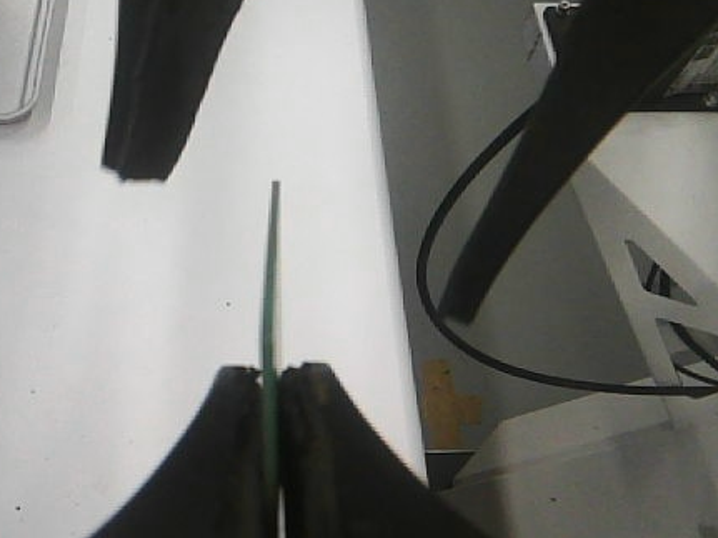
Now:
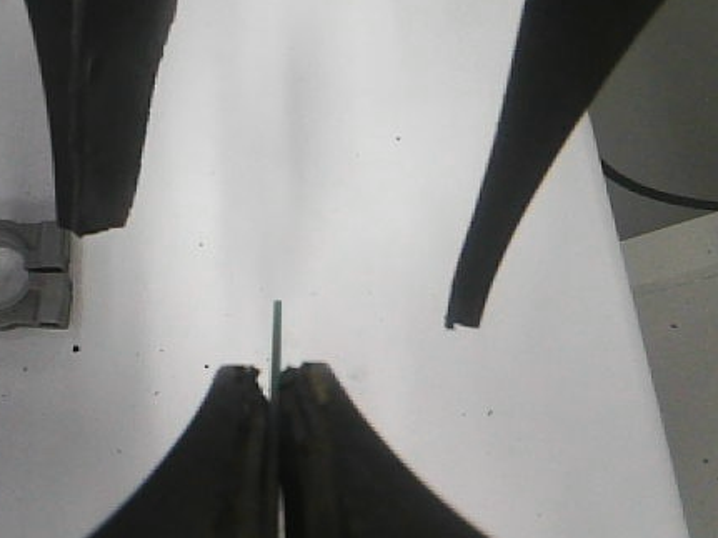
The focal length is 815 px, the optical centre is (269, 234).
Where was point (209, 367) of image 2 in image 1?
[21, 508]
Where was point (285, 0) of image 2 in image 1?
hidden
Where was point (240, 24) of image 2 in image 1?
[102, 197]
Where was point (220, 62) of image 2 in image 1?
[79, 228]
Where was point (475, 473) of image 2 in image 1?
out of view
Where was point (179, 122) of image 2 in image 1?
[32, 279]
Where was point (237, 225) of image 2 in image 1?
[70, 375]
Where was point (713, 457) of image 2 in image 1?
out of view
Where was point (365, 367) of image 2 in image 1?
hidden
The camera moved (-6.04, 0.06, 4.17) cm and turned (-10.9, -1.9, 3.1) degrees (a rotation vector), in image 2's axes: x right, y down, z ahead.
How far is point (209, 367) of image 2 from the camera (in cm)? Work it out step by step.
In image 1: (21, 508)
Lens distortion: small
Corrected for the turn = (21, 508) rotated by (10.9, 1.9, -3.1) degrees = (71, 354)
Shift in x = 71 − 209 = -138 px
Pixels from centre = 71 − 269 = -198 px
Depth = (focal length × move right − pixels from centre × move ahead) / shift = (815 × (-6.04) − (-198) × 4.17) / (-138) = (-4922.6 − (-825.66)) / (-138) = -4096.94 / (-138) = 29.7 cm
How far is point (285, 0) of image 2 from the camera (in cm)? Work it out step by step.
In image 1: hidden, so can't triangulate
Depth ≈ 36.3 cm
